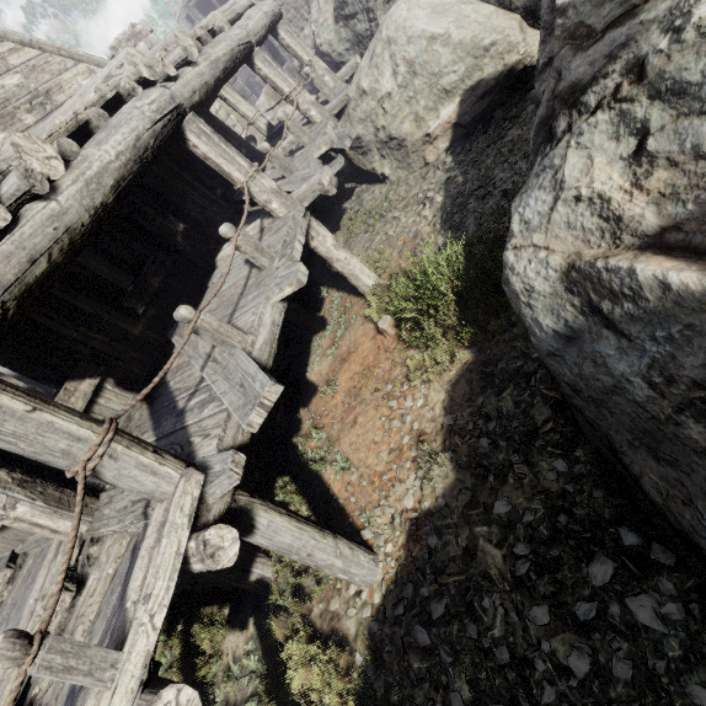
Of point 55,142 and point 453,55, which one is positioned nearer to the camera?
point 55,142

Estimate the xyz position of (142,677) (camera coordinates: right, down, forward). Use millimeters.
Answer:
(-1326, 2043, 2409)

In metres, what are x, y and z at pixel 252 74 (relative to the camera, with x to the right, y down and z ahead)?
(-9.31, -25.82, 37.33)

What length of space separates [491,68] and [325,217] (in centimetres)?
502

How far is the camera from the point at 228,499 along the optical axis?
341 cm

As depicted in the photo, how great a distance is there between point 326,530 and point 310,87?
20.7 meters

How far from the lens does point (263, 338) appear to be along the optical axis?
450 centimetres

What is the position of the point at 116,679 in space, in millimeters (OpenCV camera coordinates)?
(-1492, 2063, 2413)

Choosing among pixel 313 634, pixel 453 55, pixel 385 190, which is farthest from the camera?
pixel 385 190

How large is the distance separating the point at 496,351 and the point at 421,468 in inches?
66.9

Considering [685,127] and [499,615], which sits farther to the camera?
[499,615]

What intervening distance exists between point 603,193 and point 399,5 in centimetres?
767

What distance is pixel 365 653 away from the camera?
406 cm

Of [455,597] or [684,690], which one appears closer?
[684,690]

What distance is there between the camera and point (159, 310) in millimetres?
6376

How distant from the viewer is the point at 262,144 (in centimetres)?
685

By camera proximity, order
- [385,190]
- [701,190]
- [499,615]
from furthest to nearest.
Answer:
[385,190] > [499,615] > [701,190]

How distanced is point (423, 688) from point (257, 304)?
4300mm

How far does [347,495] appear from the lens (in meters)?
5.39

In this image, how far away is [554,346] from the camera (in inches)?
127

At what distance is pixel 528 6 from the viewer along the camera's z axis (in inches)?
271

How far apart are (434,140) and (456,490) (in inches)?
273

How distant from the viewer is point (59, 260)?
3.52 m
